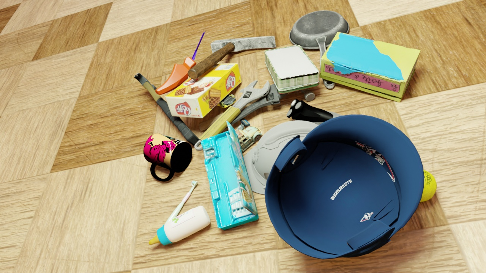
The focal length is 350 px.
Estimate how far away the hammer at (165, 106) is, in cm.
102.8
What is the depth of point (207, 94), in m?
0.96
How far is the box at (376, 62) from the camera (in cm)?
90.5
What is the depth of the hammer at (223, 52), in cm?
104.4
